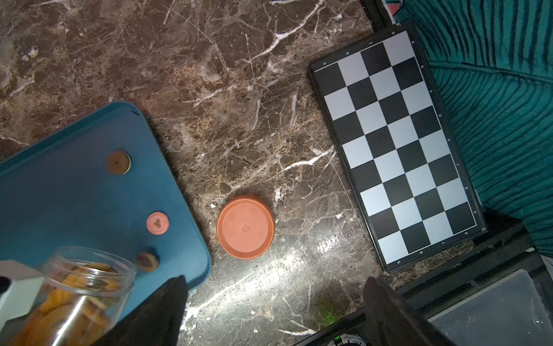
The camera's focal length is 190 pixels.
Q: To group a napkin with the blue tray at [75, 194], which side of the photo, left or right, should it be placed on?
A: Left.
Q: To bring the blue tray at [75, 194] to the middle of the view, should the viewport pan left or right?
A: Left.
